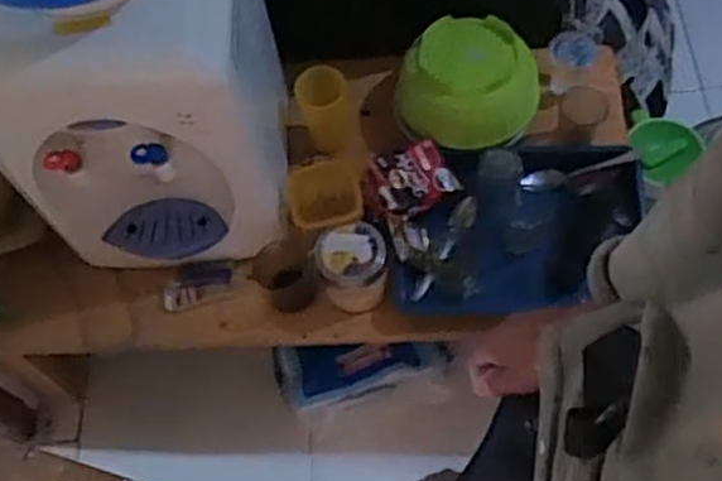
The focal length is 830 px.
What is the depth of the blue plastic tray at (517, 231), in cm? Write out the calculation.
Opposite edges: (394, 229), (632, 228)
Actual size ≈ 32.9 cm
Apparent size = √((632 - 394)² + (229 - 228)²) = 238 px
Depth = focal length × actual size / apparent size = 830 × 32.9 / 238 = 114.7 cm
